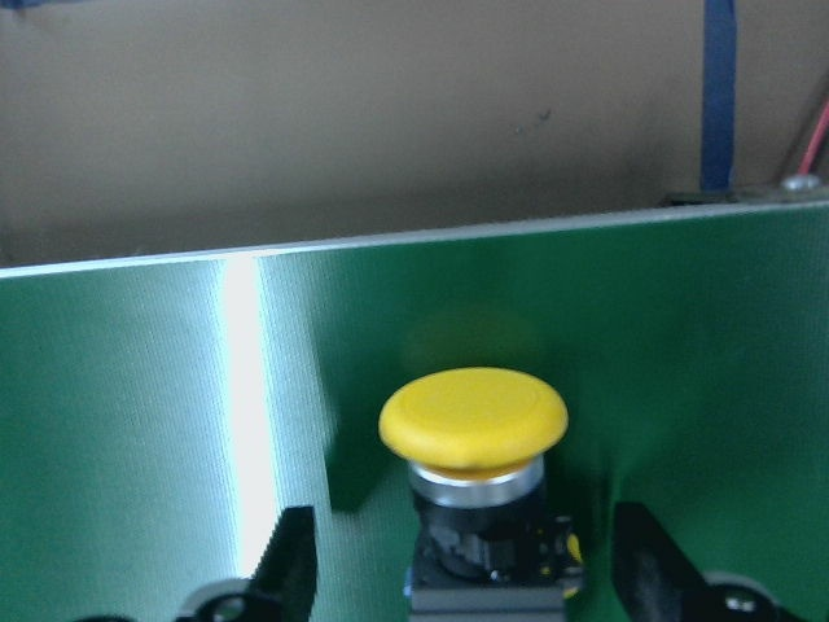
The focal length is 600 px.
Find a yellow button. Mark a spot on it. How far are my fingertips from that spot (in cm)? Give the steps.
Where the fingertips would meet: at (461, 528), depth ≈ 16.0 cm
Yellow button: at (473, 417), depth ≈ 13.0 cm
Forward = object depth - fingertip depth = 13.0 - 16.0 = -3.0 cm
Right of the fingertips ≈ 0.0 cm
Down from the fingertips ≈ -3.5 cm
Distance = √(forward² + right² + down²) = √((-3.0)² + 0.0² + (-3.5)²) = 4.6 cm
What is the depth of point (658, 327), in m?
0.14
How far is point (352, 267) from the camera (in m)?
0.15
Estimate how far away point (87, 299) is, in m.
0.15
